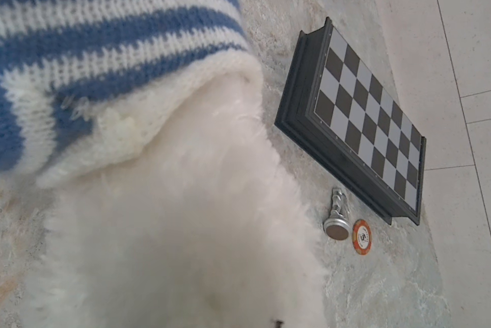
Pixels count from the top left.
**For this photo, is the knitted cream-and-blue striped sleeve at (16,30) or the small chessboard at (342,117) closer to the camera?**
The knitted cream-and-blue striped sleeve.

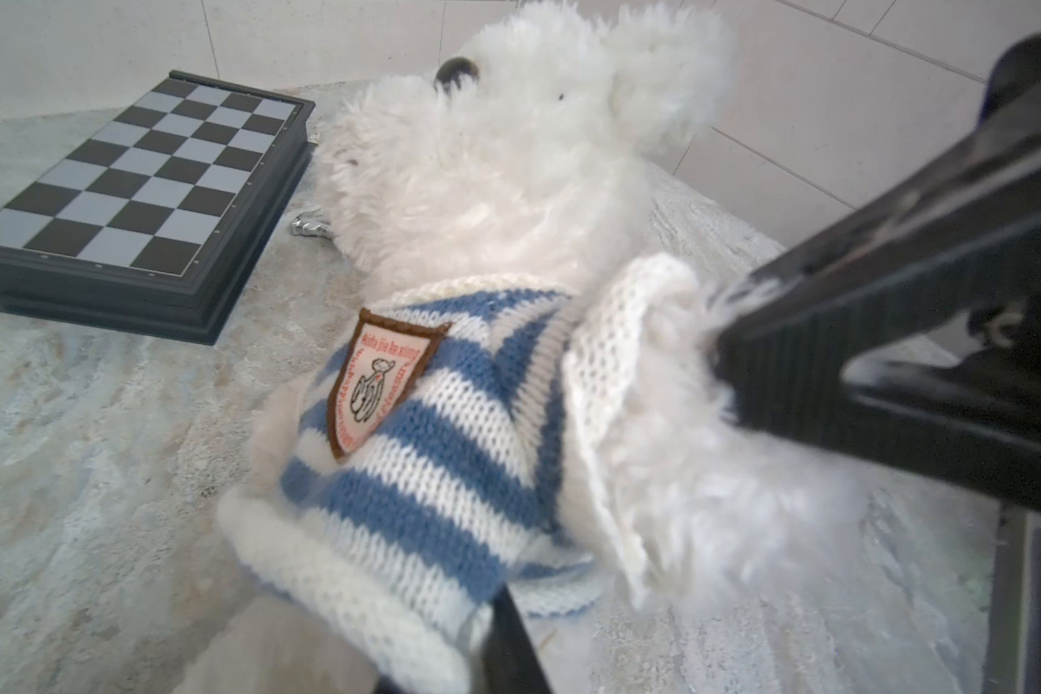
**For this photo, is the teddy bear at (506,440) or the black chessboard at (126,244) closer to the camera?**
The teddy bear.

